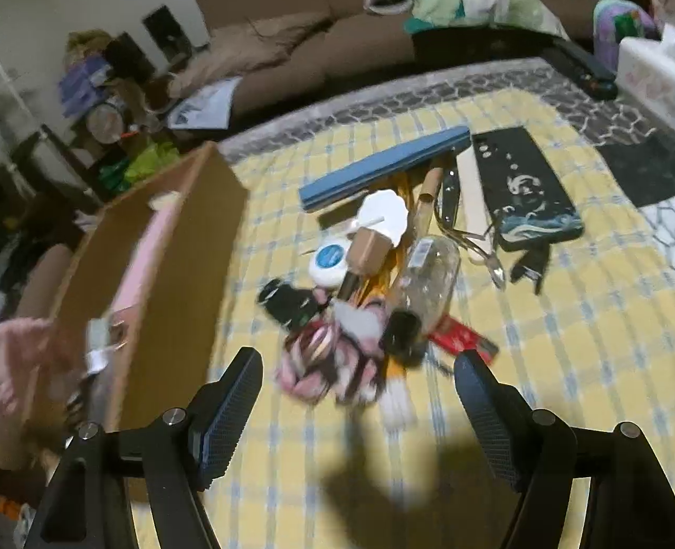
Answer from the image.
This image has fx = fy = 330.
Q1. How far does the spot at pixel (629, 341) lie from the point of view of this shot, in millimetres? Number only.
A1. 144

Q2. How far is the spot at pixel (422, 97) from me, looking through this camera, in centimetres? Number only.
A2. 39.9

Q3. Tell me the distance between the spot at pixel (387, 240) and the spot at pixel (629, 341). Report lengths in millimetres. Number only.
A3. 190

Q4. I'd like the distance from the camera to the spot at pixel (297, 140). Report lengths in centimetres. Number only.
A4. 44.6

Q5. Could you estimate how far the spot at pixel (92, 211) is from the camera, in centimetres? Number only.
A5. 110.0

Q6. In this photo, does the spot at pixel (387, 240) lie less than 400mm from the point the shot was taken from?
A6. yes

